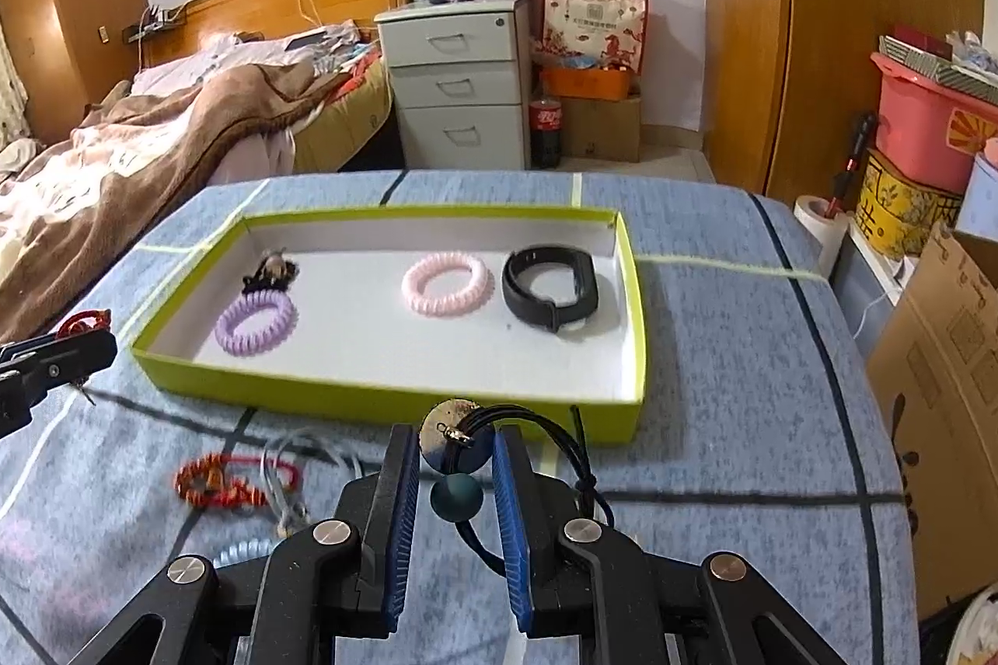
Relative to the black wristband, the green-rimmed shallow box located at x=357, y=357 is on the left in the image.
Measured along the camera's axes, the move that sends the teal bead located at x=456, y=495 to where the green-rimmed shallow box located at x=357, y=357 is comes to 5.2 centimetres to the left, 2.4 centimetres up and 14.0 centimetres forward.
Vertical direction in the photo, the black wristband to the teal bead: down.
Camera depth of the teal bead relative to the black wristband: closer.
